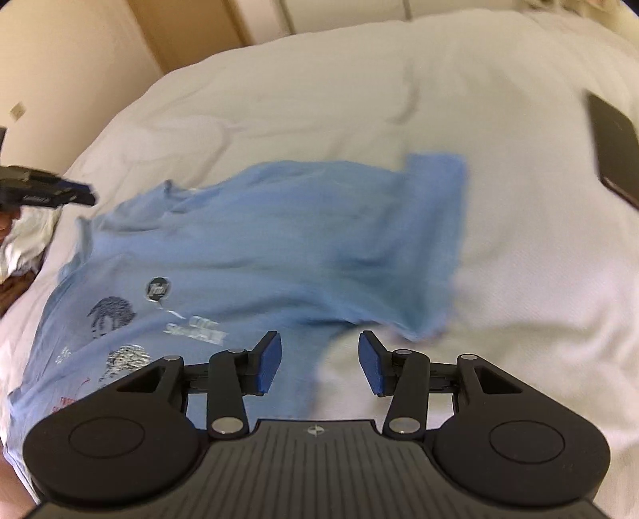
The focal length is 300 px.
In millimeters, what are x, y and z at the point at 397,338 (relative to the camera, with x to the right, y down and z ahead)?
(51, 44, 198)

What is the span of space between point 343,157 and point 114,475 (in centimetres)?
32.5

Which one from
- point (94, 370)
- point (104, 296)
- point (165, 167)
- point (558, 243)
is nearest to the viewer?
point (558, 243)

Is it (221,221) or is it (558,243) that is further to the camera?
(221,221)

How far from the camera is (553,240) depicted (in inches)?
6.73

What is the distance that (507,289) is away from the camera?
0.582 ft

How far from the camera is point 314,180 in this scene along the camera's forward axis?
28.6cm

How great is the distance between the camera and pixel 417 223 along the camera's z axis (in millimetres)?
231

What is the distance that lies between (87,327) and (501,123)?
1.703 feet

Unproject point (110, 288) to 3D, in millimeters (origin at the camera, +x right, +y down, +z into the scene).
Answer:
(-261, 17, 299)

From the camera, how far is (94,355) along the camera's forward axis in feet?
0.812

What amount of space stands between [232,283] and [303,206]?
9.6cm

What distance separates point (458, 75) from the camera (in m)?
0.308

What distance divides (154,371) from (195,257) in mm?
227

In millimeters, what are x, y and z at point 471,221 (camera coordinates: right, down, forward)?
(117, -42, 212)

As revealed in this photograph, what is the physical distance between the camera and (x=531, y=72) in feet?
0.809

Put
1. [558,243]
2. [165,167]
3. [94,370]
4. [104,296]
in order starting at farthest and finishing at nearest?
[165,167]
[104,296]
[94,370]
[558,243]

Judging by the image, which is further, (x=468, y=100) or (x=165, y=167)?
(x=165, y=167)

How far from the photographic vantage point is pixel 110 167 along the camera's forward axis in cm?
51.5

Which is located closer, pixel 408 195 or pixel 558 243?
pixel 558 243

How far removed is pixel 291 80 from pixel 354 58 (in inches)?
5.26

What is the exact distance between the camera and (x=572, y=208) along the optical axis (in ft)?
0.558

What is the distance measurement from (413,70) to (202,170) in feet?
1.177
